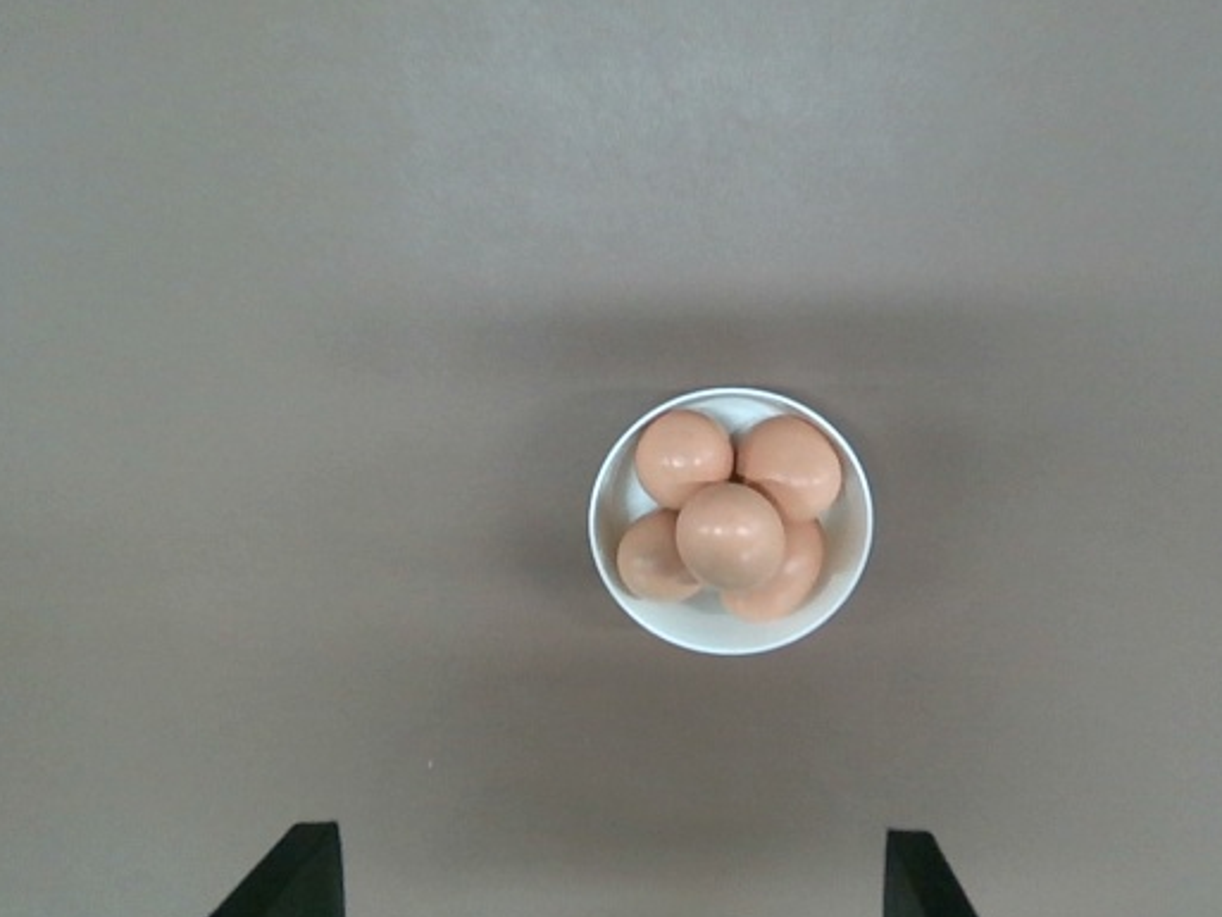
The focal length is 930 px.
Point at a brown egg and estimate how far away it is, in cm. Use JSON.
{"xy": [732, 544], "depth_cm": 36.0}
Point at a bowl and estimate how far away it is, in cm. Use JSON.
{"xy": [694, 622], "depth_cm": 41.4}
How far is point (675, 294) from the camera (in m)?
0.404
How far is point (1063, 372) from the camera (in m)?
0.413
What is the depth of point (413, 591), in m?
0.453
